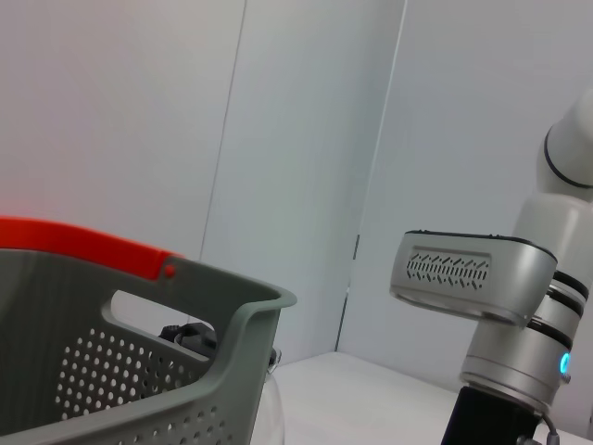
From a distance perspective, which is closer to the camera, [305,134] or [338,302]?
[305,134]

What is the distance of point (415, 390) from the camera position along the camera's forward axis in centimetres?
85.1

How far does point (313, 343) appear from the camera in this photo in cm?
91.2

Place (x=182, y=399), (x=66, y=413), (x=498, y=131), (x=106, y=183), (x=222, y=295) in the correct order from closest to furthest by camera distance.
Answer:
1. (x=182, y=399)
2. (x=222, y=295)
3. (x=66, y=413)
4. (x=106, y=183)
5. (x=498, y=131)

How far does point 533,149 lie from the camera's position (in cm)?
85.9

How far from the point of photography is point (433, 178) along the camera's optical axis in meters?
0.926

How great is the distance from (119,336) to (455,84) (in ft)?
2.307

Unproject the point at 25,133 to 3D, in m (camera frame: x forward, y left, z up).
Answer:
(0.446, 0.207, 0.073)

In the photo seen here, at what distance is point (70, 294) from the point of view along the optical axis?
17.60 inches

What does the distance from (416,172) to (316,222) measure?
0.686ft

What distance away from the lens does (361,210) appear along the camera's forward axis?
38.21 inches

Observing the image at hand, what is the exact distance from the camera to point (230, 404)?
0.968 ft

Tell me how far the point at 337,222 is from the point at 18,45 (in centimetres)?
56.9

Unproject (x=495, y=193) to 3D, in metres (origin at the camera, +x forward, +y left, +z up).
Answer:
(0.881, -0.317, 0.051)

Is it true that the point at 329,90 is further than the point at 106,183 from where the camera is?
Yes

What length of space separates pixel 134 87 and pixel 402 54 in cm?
57.4

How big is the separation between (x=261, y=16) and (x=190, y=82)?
141 mm

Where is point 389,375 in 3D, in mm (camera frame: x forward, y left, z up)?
(909, -159, -239)

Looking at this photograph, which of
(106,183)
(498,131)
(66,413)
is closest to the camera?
(66,413)

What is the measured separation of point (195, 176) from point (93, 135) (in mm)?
137

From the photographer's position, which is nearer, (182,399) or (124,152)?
(182,399)

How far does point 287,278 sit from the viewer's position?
81.1 centimetres

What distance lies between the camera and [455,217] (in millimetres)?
907
